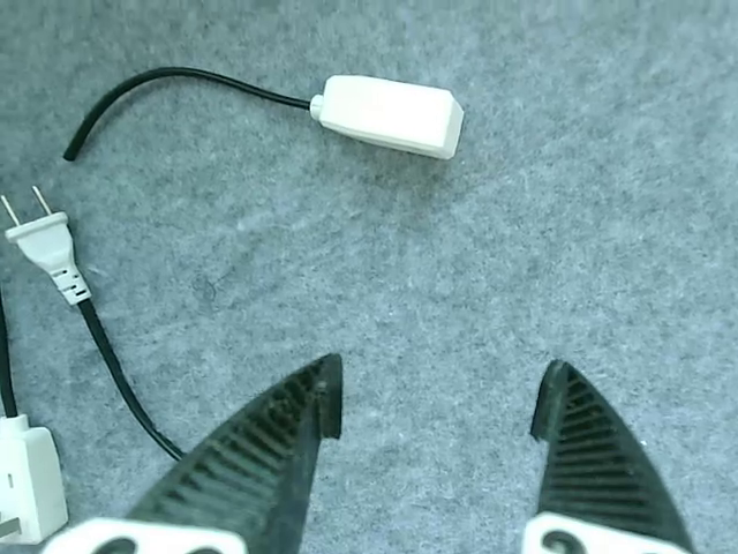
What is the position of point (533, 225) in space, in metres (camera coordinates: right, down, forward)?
(0.062, -0.022, 0.215)

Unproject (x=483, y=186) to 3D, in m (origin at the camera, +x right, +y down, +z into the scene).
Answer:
(0.042, -0.038, 0.215)

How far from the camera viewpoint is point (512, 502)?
8.86 inches

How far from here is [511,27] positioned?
0.210 meters

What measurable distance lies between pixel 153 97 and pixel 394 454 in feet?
0.617

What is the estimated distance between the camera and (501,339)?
220 mm

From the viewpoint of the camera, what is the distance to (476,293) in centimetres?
21.9

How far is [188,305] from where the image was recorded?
23.3 centimetres

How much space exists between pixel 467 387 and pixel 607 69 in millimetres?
140

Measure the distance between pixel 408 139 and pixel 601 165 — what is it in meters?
0.083

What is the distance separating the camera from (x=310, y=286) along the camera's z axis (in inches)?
8.89

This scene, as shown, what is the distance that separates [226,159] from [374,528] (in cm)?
17.4

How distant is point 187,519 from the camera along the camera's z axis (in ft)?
0.252

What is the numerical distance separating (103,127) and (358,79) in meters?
0.123

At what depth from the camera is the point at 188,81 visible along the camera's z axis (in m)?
0.226

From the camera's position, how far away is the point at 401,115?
0.607 ft

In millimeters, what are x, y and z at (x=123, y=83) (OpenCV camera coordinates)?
(-111, -83, 224)

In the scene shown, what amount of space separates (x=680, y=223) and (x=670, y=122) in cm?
4.0
